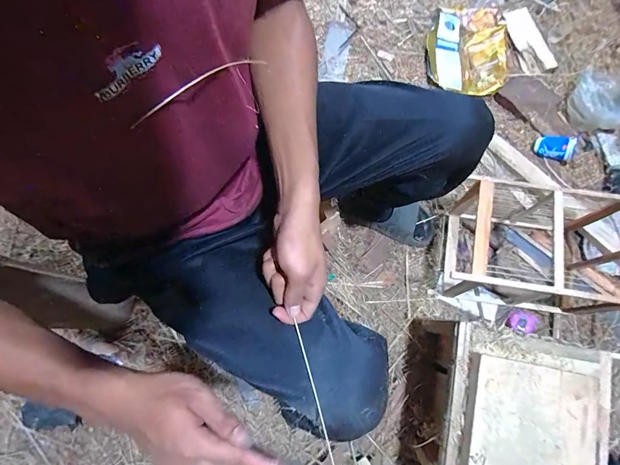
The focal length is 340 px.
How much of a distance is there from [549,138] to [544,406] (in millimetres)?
681

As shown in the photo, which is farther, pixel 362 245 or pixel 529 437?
pixel 362 245

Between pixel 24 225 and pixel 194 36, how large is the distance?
93.4 cm

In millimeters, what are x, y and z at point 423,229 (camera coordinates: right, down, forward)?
(303, -7, 890)

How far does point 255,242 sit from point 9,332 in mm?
261

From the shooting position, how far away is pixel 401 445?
0.738 m

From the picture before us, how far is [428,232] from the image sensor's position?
34.89 inches

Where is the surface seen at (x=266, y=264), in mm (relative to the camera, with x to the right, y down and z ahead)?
(-47, 36, 380)

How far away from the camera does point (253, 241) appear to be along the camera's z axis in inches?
18.40

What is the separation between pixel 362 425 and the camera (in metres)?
0.362

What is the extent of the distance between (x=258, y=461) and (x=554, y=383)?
500 mm

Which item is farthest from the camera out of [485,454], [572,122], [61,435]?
[572,122]

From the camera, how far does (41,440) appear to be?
0.803 m

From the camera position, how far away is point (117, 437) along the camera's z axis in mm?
809

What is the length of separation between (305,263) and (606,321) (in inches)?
34.12

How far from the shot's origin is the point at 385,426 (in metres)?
0.729

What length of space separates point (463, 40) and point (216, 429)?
1159 millimetres

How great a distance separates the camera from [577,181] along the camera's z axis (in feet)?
2.786

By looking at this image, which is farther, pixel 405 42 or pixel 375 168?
pixel 405 42

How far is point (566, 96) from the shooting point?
35.98 inches

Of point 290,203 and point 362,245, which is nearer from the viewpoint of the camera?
point 290,203

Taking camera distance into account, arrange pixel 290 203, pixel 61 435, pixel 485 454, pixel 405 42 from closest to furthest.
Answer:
pixel 290 203
pixel 485 454
pixel 61 435
pixel 405 42

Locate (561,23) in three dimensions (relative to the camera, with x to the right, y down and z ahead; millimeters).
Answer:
(750, -622, 1009)
